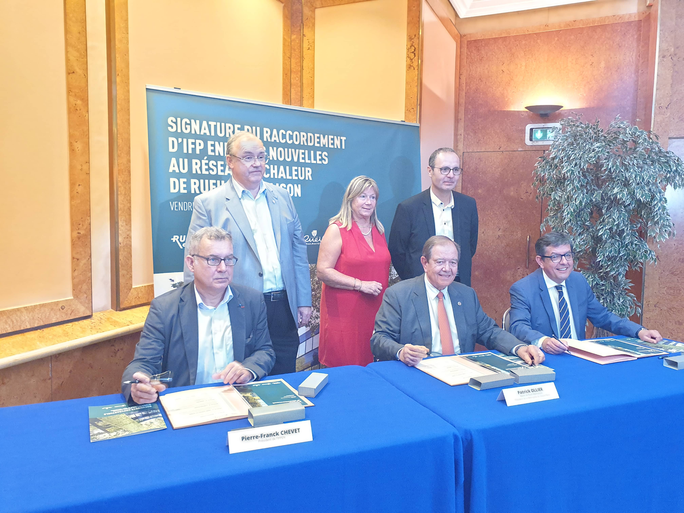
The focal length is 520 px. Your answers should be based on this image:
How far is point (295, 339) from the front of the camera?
2842 mm

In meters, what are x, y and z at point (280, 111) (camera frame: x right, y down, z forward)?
(-0.42, -0.99, 3.54)

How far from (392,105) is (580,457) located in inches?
146

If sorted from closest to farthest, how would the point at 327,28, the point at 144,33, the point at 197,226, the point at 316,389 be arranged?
the point at 316,389 < the point at 197,226 < the point at 144,33 < the point at 327,28

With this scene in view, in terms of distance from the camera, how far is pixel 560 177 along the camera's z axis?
4.25m

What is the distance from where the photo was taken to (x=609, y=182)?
4.00 m

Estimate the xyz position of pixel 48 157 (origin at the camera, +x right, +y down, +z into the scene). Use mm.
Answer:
(-1499, -506, 2631)

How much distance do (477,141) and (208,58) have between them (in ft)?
9.92

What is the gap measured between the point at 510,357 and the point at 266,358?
104 cm

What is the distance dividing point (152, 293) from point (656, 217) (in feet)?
12.3

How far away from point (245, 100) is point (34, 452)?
8.43 ft

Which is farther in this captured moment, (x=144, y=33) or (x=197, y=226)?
(x=144, y=33)

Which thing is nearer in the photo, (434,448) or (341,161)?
(434,448)

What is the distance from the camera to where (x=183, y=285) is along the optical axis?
206 cm

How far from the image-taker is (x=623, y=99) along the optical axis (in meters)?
4.97

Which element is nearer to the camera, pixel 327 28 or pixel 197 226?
pixel 197 226

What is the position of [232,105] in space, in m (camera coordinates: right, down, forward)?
(-0.70, -0.96, 3.29)

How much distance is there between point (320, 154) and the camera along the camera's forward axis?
377cm

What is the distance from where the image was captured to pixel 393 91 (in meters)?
4.72

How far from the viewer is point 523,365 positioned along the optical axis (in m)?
2.05

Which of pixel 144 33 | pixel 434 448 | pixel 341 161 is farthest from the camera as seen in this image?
pixel 341 161

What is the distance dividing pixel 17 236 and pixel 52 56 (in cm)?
94

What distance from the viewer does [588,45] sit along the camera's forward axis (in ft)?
16.6
